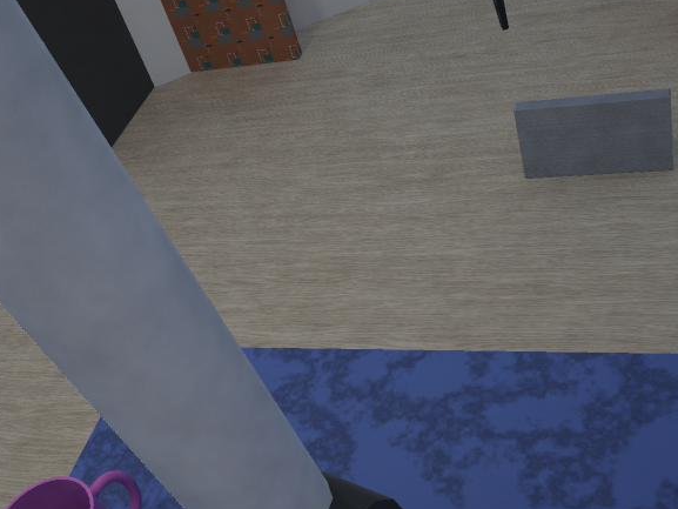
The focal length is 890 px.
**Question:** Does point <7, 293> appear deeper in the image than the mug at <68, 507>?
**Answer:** Nope.

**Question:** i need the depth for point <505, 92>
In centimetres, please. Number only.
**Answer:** 248.0

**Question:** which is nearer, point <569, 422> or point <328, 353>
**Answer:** point <569, 422>

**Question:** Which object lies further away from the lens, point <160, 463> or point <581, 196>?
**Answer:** point <581, 196>

